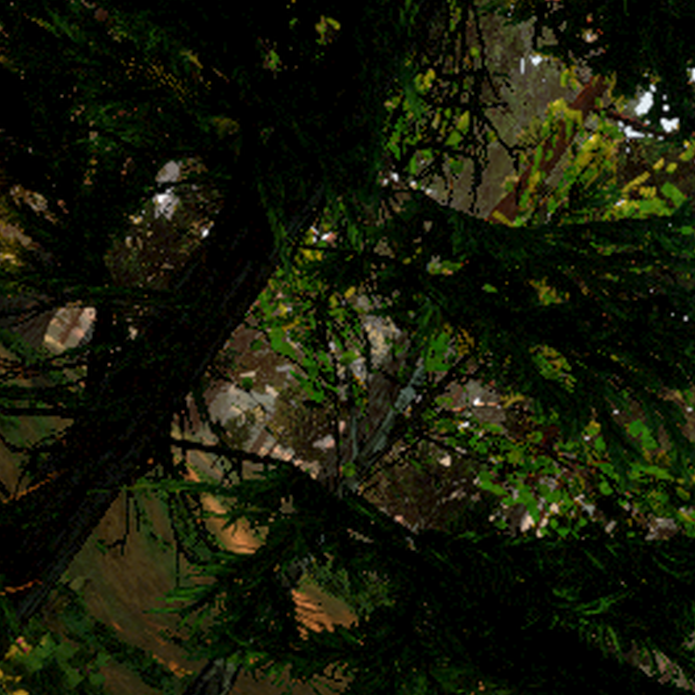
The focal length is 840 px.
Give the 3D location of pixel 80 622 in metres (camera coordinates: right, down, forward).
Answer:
(-4.68, 4.96, 15.04)

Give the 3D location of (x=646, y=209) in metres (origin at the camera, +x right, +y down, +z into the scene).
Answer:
(4.51, -2.01, 12.53)

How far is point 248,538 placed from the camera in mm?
27837

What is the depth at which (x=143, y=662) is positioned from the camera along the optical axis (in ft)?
49.9

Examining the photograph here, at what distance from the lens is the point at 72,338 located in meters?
74.8

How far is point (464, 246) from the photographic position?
4688 millimetres

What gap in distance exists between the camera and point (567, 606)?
2921 millimetres

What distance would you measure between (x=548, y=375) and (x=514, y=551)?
677 centimetres

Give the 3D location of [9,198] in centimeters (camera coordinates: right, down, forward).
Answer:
(-196, -83, 538)

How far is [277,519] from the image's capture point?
327 centimetres

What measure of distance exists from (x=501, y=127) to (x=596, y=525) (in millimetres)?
66989

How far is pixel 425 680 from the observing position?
2.59 m

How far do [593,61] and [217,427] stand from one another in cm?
397

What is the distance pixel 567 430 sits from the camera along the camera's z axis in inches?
193

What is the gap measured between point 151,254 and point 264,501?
3856 cm

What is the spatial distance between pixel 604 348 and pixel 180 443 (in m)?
3.22

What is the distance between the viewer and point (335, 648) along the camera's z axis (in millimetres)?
2666

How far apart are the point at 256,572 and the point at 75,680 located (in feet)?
29.0
